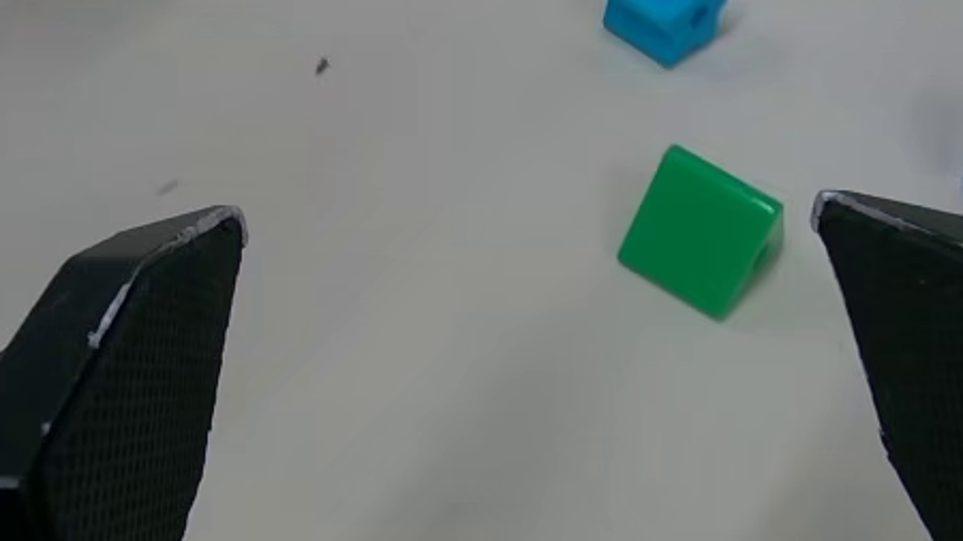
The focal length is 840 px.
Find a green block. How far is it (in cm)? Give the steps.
Location: (705, 229)
Edge pixels: (642, 201), (761, 267)
Apparent size = √((761 - 642)² + (267 - 201)²) = 136 px
Actual size ≈ 3.0 cm
Distance = focal length · actual size / apparent size = 840 · 3.0 / 136 = 18.5 cm
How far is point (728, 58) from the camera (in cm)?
26.1
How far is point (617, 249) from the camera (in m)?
0.21
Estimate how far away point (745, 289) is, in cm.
19.9
